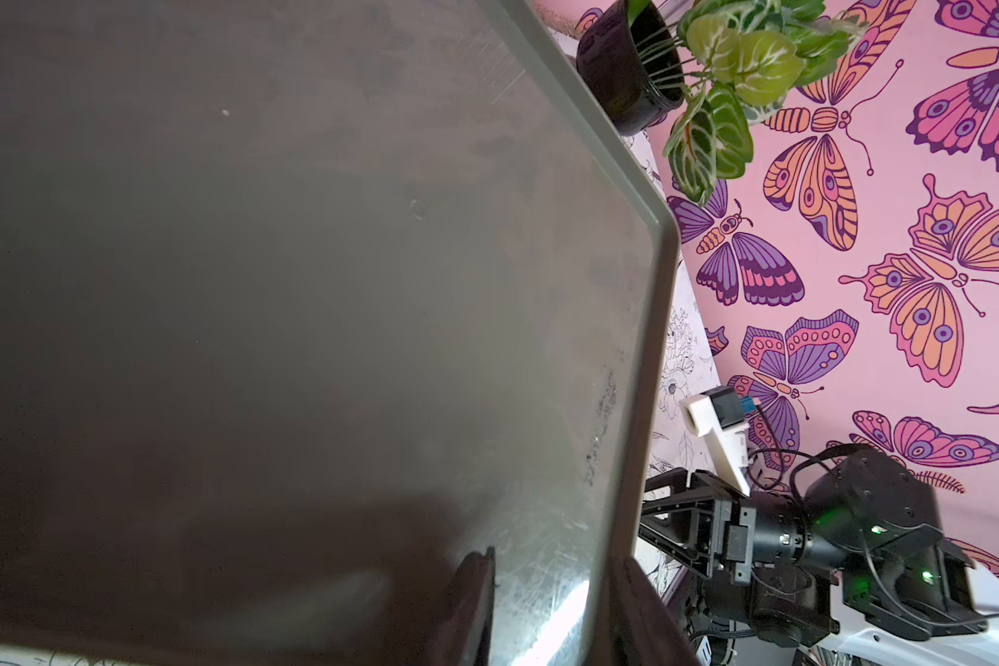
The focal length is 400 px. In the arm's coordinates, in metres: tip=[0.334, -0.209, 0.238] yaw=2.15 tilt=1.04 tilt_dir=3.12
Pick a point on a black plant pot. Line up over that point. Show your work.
Black plant pot: pixel (609, 65)
Spot straight below the gripper: (501, 565)
Error right in the image ≈ 0.124 m
Error up in the image ≈ 0.327 m
Image right, in the arm's axes = (cos(yaw), sin(yaw)) = (cos(2.15), sin(2.15)) = (-0.547, 0.837)
Image up, in the arm's axes = (-sin(yaw), cos(yaw)) = (-0.837, -0.547)
Move = error right × image right + error up × image up = 0.124 × (-0.547, 0.837) + 0.327 × (-0.837, -0.547) = (-0.342, -0.075) m
New position = tip + move = (0.334, -0.209) + (-0.342, -0.075) = (-0.008, -0.284) m
Distance to move = √((-0.342)² + (-0.075)²) = 0.350 m
Lined up to begin with (within 0.02 m)? 0.350 ≥ 0.02, so no
